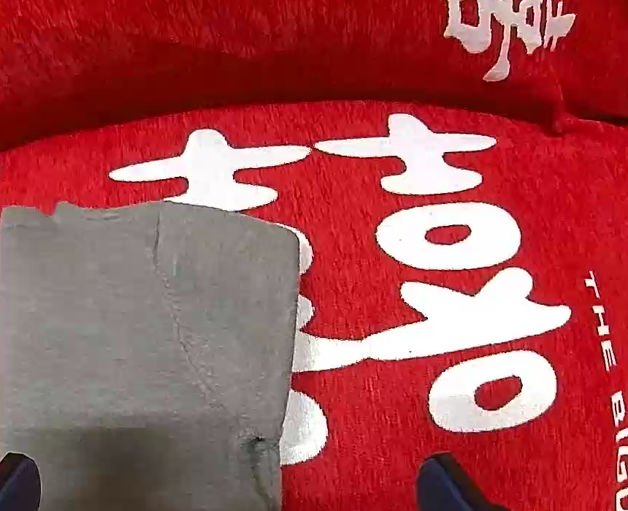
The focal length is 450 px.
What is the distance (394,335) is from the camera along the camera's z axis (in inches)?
13.25

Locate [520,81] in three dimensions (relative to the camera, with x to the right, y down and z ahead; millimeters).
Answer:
(206, -174, 389)

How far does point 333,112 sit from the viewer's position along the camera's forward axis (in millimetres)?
423

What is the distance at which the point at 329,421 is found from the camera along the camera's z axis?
30.8 centimetres

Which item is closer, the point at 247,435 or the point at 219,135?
the point at 247,435

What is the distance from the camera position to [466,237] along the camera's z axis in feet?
1.24

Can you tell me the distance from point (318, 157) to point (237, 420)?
239 mm

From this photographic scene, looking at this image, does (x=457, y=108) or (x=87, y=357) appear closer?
(x=87, y=357)

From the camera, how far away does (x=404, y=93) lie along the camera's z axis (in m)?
0.40

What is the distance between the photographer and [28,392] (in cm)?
26.4

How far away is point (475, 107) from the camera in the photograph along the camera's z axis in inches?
16.65

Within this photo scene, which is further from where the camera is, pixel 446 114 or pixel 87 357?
pixel 446 114

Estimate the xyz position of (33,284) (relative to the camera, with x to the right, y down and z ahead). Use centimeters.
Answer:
(-21.2, 1.6, 29.8)

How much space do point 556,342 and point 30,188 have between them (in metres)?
0.52

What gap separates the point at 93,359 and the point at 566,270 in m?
0.41

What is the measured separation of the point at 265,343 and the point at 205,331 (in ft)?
0.14

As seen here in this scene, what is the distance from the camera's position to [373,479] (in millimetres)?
296

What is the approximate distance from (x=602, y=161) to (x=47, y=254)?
57.8 cm

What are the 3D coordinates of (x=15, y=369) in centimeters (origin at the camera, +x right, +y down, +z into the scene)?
(-21.5, 7.7, 26.9)

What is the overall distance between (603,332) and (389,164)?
25.5 centimetres

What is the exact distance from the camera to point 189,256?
0.31 metres

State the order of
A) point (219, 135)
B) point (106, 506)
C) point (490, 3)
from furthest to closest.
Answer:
point (219, 135)
point (490, 3)
point (106, 506)

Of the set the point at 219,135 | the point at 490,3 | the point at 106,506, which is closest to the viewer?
the point at 106,506
